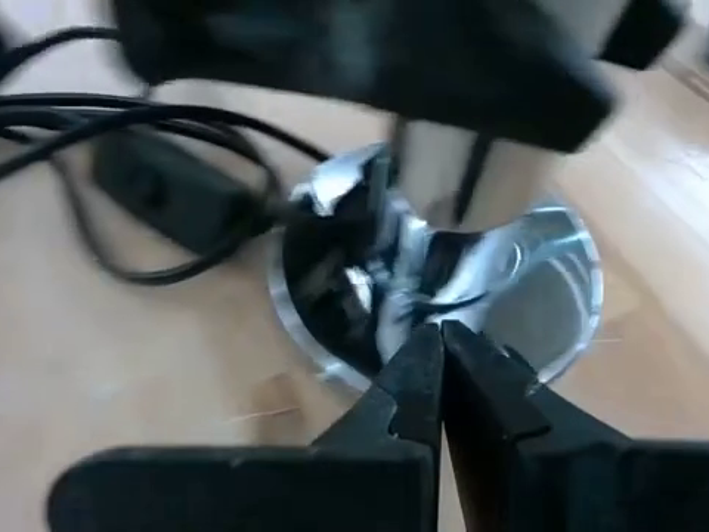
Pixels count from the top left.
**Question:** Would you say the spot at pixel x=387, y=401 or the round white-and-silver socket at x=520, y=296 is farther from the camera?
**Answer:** the round white-and-silver socket at x=520, y=296

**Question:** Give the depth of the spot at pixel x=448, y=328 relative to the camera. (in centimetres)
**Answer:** It's about 10 centimetres away.

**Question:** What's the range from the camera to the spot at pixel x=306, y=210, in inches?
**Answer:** The depth is 6 inches.

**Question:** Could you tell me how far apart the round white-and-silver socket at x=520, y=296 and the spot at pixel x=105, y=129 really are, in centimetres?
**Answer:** Just about 15 centimetres.

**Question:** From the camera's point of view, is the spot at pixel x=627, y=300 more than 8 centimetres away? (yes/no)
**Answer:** yes

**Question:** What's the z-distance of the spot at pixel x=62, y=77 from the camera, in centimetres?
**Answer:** 22 centimetres from the camera.

